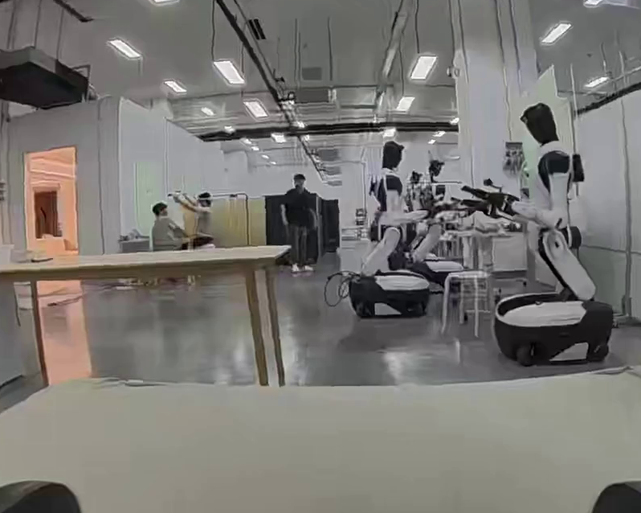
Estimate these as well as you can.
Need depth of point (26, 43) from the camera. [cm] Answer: About 622.9 centimeters.
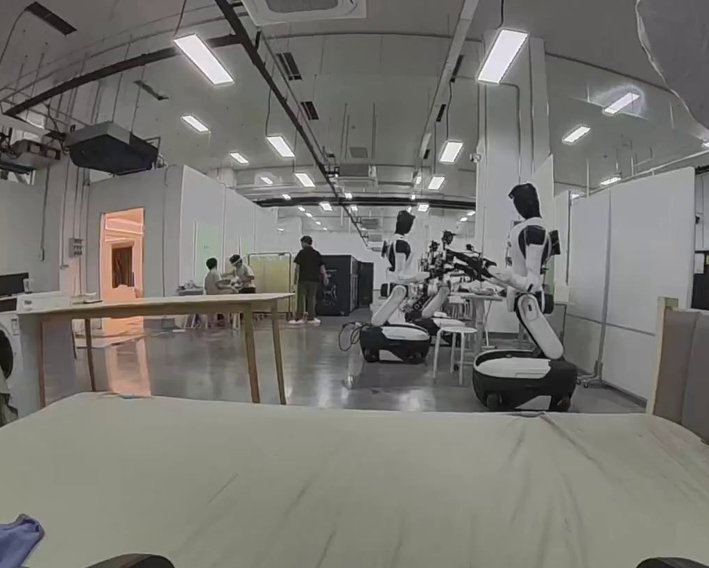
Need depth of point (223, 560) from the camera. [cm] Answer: About 41.1 centimeters.
